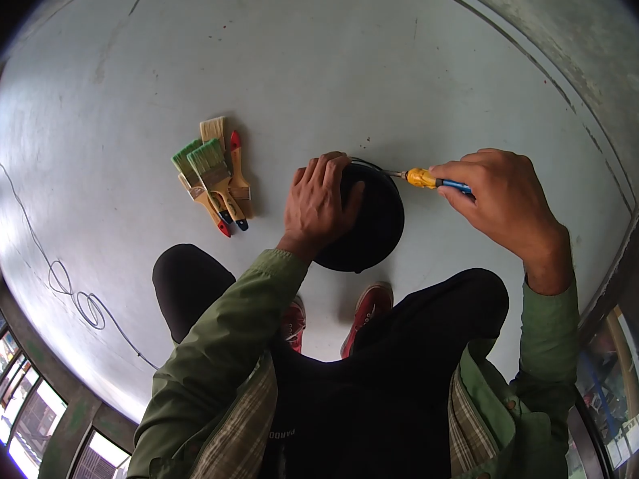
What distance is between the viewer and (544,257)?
147 millimetres

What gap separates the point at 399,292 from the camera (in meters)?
0.648

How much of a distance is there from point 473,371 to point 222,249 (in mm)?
642

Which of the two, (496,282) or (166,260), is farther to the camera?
(166,260)

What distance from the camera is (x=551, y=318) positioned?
0.159 metres

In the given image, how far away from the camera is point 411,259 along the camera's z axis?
2.018 feet

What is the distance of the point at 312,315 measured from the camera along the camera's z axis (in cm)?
71.3

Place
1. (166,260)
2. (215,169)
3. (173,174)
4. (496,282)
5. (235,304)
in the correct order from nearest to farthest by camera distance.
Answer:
(235,304)
(496,282)
(166,260)
(215,169)
(173,174)

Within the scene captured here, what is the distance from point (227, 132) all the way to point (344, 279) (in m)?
0.479

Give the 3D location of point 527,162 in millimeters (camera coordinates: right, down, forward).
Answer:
(199, -78, 169)

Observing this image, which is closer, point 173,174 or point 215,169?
point 215,169

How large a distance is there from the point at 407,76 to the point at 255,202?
46.5cm

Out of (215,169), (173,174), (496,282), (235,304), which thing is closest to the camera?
(235,304)

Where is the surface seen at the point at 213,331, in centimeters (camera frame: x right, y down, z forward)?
(-12.5, 10.6, 25.9)

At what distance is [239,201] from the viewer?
0.586 m

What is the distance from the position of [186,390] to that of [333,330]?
0.562 metres

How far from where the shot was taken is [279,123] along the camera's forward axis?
1.687 ft

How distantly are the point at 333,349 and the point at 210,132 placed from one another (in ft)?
2.361

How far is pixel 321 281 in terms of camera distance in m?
0.668

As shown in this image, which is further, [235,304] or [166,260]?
[166,260]

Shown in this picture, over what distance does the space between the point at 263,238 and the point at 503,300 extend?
542mm

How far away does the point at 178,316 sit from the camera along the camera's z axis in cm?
38.7

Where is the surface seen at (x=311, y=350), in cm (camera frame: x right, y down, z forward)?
(-2.9, 36.3, 76.1)
